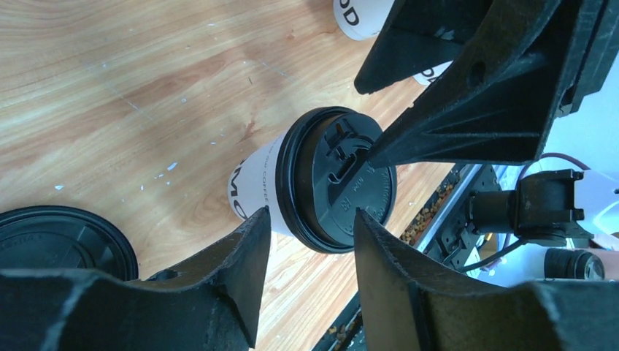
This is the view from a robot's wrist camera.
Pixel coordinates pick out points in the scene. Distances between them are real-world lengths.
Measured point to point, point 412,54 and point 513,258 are 21 in apart.
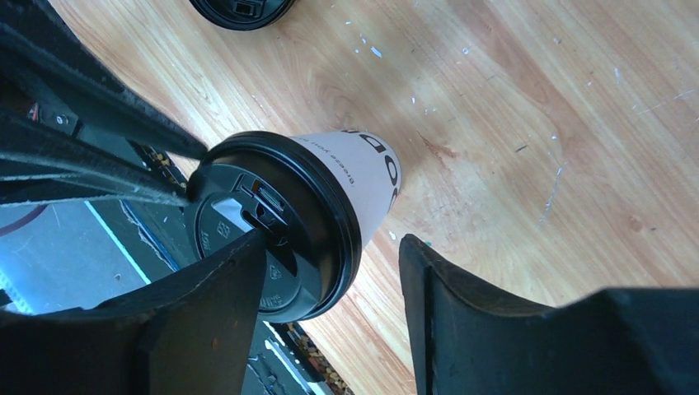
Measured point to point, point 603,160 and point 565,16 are 3 in apart.
